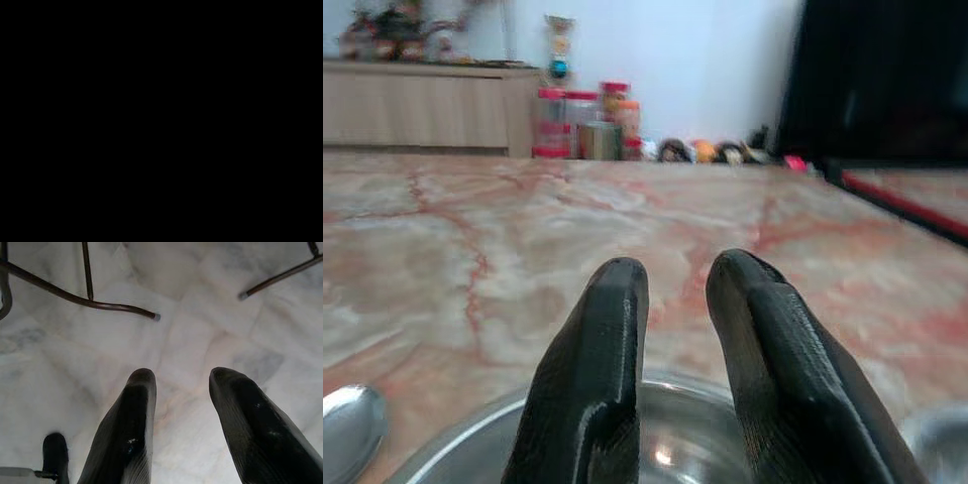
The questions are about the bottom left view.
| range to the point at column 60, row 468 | 56.8 cm |
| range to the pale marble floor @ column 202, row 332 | 73.3 cm |
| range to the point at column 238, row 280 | 81.8 cm |
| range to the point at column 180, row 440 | 65.4 cm |
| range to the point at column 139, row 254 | 84.4 cm |
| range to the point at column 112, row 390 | 68.2 cm |
